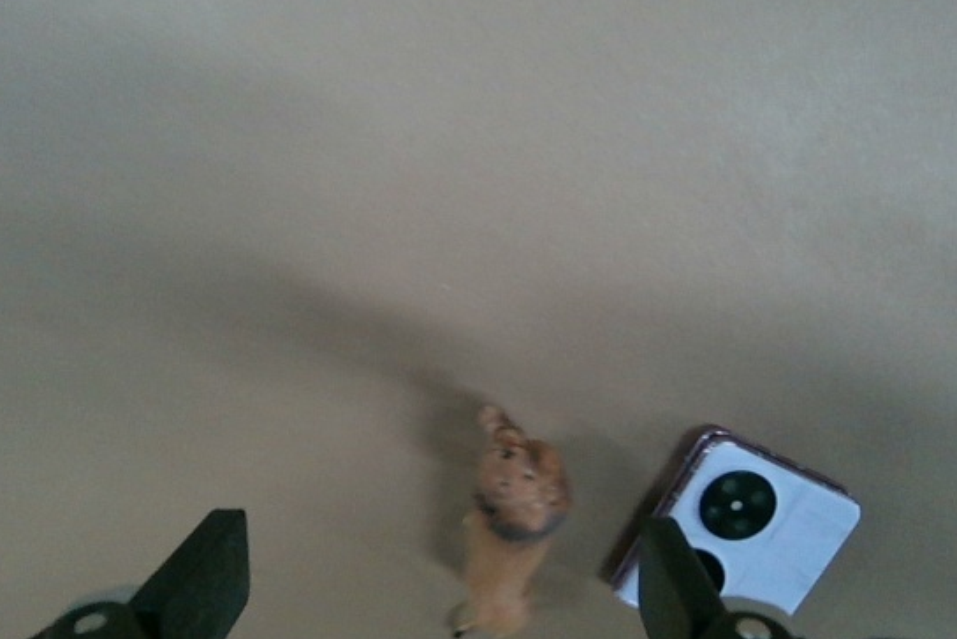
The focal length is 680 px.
[request] Tell me the sideways distance I'd have to cover to line up with the phone at pixel (x=766, y=521). Give it in inches. Digits only. Count right as positive.
[reply] 4.9
[request] How far is the phone at pixel (x=766, y=521) beyond where the jaws currently end, along the gripper axis (inches)? Digits only.
[reply] 4.3
